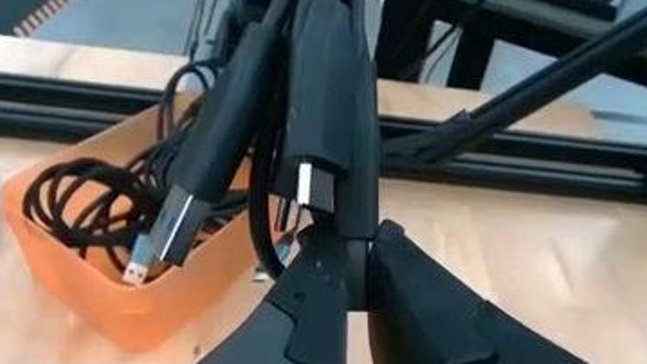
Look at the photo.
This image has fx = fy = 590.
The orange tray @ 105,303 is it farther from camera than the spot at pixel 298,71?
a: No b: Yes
b
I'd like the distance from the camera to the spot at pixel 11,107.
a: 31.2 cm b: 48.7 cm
b
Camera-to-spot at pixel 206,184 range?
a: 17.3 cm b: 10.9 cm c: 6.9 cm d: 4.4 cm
b
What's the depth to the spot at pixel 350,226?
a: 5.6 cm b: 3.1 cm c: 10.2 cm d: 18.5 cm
c
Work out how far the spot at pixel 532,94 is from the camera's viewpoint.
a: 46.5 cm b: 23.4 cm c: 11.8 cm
a
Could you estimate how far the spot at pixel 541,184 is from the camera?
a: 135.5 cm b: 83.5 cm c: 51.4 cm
c
